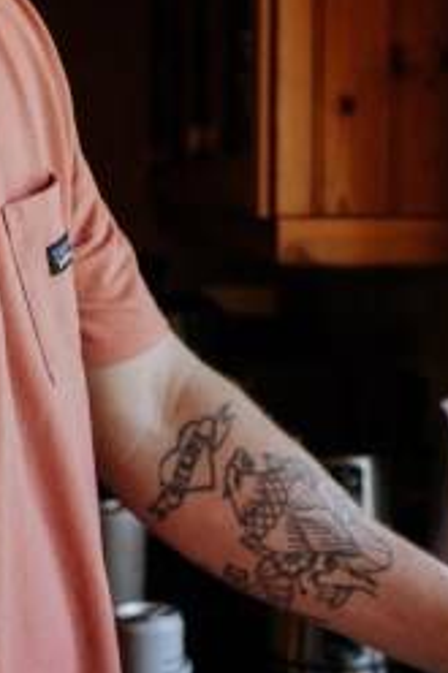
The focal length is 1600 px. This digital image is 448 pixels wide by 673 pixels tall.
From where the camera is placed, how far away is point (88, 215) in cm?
125

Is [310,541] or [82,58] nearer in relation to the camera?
[310,541]

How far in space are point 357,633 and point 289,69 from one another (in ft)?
2.99

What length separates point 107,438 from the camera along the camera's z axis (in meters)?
1.28

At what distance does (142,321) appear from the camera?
1274 mm

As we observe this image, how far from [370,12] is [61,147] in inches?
34.3

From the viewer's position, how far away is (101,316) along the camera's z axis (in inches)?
49.3

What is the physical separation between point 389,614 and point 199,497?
0.56ft

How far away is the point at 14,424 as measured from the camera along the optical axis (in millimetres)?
951

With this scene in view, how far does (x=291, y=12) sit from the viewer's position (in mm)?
1954

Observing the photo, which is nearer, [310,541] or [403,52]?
[310,541]

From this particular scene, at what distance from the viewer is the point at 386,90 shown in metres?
1.98

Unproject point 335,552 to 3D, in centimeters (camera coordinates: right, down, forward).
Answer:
(8, 16, 123)

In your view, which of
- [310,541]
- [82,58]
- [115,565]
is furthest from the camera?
[82,58]

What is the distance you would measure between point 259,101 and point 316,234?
0.60 ft

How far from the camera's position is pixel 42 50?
1.19m

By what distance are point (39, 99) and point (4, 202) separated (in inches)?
6.3

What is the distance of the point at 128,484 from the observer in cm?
128

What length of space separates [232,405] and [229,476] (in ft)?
0.18

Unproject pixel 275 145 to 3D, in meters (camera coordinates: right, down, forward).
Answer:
(0.06, -0.24, 1.98)

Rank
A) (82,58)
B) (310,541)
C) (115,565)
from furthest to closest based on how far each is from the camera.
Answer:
(82,58), (115,565), (310,541)

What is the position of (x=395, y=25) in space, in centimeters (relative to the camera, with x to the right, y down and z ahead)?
(21, -38, 197)
